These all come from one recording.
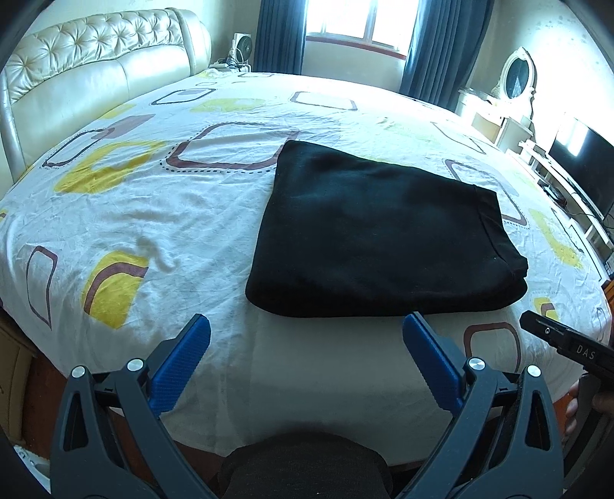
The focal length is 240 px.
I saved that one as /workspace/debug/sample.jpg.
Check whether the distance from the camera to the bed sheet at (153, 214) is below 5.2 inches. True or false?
false

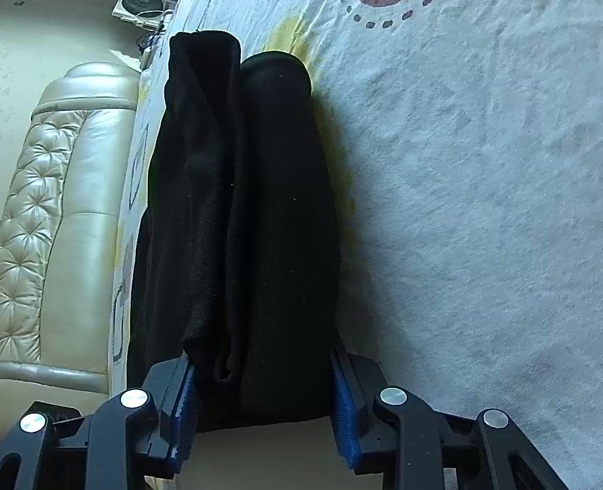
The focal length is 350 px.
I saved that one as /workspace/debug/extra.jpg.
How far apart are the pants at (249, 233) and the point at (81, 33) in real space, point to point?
About 107.6 inches, straight-line.

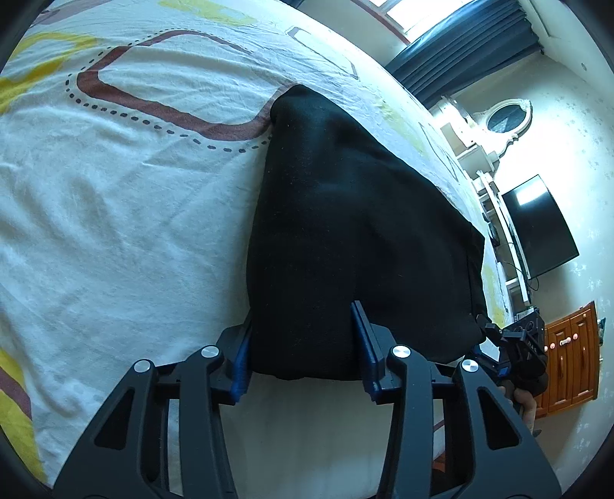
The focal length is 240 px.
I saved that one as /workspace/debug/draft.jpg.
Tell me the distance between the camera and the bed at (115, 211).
It's about 3.7 inches away.

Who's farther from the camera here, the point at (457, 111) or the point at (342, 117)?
That's the point at (457, 111).

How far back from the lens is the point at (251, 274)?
I'd say 4.2 inches.

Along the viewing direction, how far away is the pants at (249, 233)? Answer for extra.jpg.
The depth is 4.4 inches.

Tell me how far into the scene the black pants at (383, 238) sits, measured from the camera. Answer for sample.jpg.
Maybe 7.7 inches.

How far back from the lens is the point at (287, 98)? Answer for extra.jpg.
It's roughly 5.2 inches from the lens.

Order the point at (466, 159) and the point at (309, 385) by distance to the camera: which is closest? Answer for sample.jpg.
The point at (309, 385), it seems.

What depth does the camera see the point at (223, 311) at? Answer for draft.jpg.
Its depth is about 4.4 inches.

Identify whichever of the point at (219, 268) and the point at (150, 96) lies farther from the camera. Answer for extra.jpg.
The point at (150, 96) is further.

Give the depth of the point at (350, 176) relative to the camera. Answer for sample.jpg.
It's about 9.9 inches away.

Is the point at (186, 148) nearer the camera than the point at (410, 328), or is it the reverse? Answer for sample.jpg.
The point at (410, 328) sits closer.

